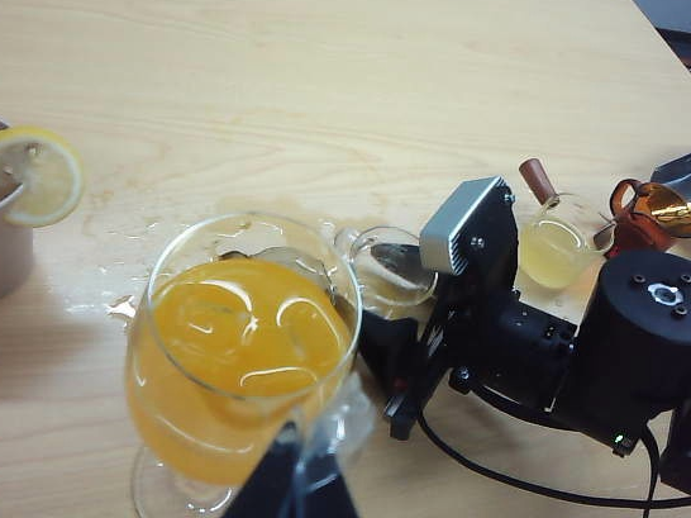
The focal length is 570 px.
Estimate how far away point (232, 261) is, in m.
0.22
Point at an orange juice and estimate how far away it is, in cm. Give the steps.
Position in the image: (241, 333)
Edge pixels: (145, 438), (311, 281)
Size in the image = sqrt((311 - 145)^2 + (438 - 281)^2) = 228 px
True size: about 7.9 cm
Distance from the camera = focal length * true size / size in the image = 570 * 7.9 / 228 = 19.8 cm
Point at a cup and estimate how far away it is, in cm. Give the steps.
Position in the image: (567, 236)
Edge pixels: (527, 274), (593, 209)
Size in the image = sqrt((593 - 527)^2 + (274 - 209)^2) = 93 px
True size: about 7.9 cm
Distance from the camera = focal length * true size / size in the image = 570 * 7.9 / 93 = 48.4 cm
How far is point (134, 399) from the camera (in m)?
0.19
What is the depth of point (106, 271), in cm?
37.9
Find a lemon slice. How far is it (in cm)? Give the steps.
Position in the image: (27, 156)
Edge pixels: (25, 127), (25, 226)
Size in the image = 226 - 127 = 99 px
True size: about 5.1 cm
Distance from the camera = focal length * true size / size in the image = 570 * 5.1 / 99 = 29.4 cm
